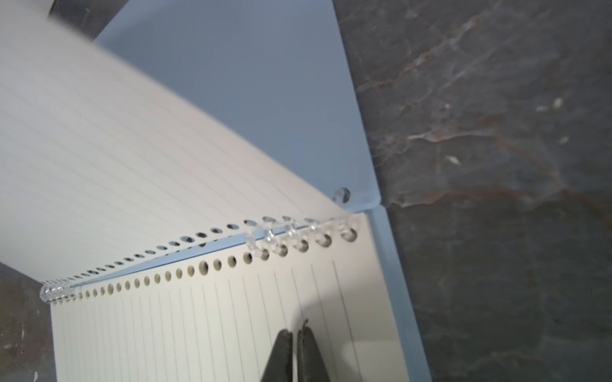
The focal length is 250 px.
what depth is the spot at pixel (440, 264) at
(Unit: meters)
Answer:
About 0.082 m
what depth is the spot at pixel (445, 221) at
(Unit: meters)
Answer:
About 0.082 m
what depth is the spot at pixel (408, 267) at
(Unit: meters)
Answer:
About 0.086 m
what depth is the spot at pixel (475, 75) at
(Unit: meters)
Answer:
About 0.083 m
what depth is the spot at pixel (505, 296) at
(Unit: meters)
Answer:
About 0.074 m
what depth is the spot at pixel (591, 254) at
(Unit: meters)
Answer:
About 0.068 m
